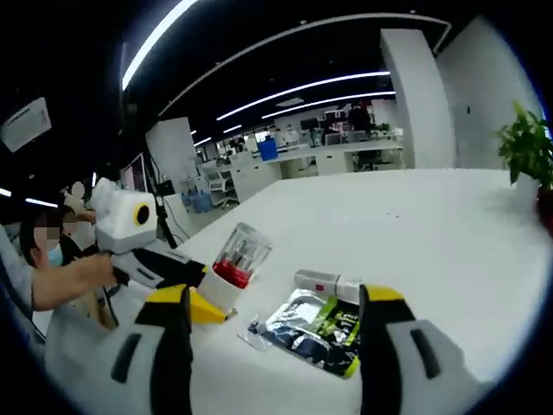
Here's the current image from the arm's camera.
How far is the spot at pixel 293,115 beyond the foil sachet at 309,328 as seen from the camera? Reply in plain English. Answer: Subtracting the depth of the foil sachet at 309,328 from that of the spot at pixel 293,115 gives 4.77 m.
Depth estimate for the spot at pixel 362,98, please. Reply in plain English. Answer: The camera is separated from the spot at pixel 362,98 by 4.09 m.
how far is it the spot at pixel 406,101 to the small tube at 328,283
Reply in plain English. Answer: The Euclidean distance from the spot at pixel 406,101 to the small tube at 328,283 measures 2.55 m.
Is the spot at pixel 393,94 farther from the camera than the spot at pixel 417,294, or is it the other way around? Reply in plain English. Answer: Depth comparison of the spot at pixel 393,94 and the spot at pixel 417,294: the farther is the spot at pixel 393,94.
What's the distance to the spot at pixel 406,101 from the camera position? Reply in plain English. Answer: From the viewpoint of this photo, the spot at pixel 406,101 is 1.58 m away.
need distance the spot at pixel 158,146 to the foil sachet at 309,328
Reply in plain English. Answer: From the spot at pixel 158,146 to the foil sachet at 309,328 it is 4.81 m.
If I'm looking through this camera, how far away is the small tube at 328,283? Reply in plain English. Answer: From the viewpoint of this photo, the small tube at 328,283 is 0.27 m away.
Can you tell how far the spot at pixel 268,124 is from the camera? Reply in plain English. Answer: The estimated depth of the spot at pixel 268,124 from the camera is 5.06 m.
